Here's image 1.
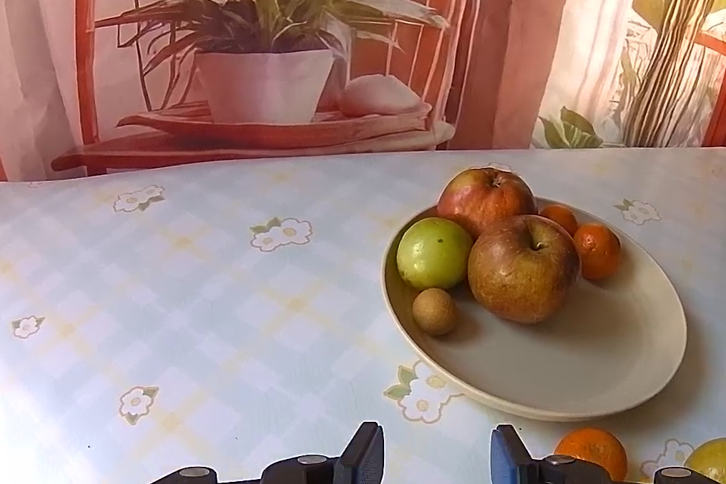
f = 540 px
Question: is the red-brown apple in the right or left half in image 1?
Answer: Right

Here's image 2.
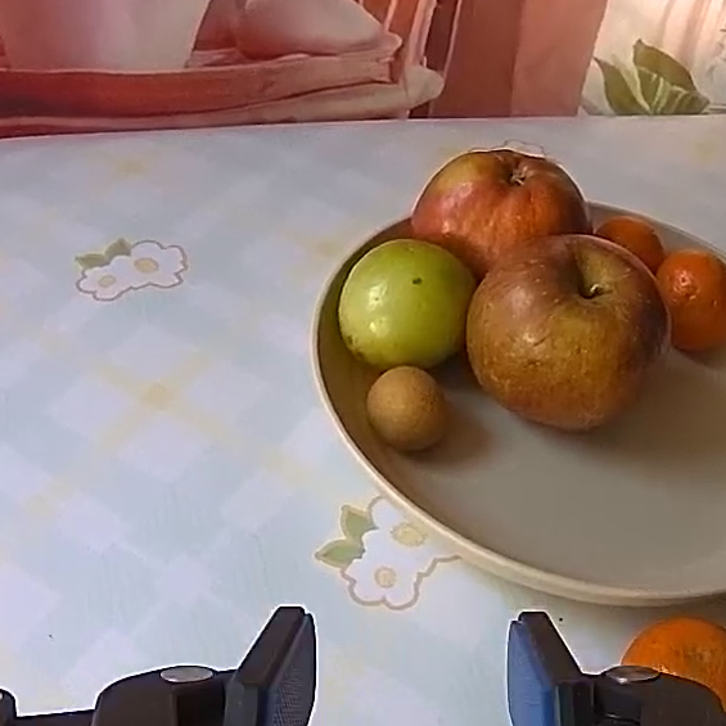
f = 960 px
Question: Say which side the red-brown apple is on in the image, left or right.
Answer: Right

